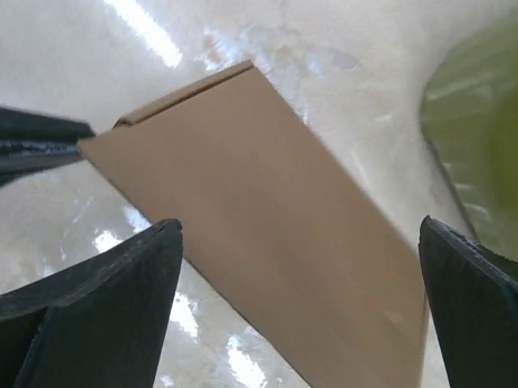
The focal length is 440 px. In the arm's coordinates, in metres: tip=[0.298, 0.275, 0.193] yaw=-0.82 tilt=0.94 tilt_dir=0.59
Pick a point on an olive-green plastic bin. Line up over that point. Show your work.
Olive-green plastic bin: pixel (501, 124)
Going straight down, the gripper lands at: (250, 211)
Error right in the picture ≈ 0.122 m
Error up in the picture ≈ 0.050 m
Picture right, in the arm's axes = (cos(yaw), sin(yaw)) = (cos(-0.82), sin(-0.82)) = (0.682, -0.731)
Picture up, in the arm's axes = (-sin(yaw), cos(yaw)) = (0.731, 0.682)
Move = error right × picture right + error up × picture up = 0.122 × (0.682, -0.731) + 0.050 × (0.731, 0.682) = (0.120, -0.055) m
Goal = tip + move = (0.298, 0.275) + (0.120, -0.055) = (0.418, 0.220) m
Length of the move = √(0.120² + (-0.055)²) = 0.132 m
Lined up before moving (within 0.02 m)? 0.132 ≥ 0.02, so no
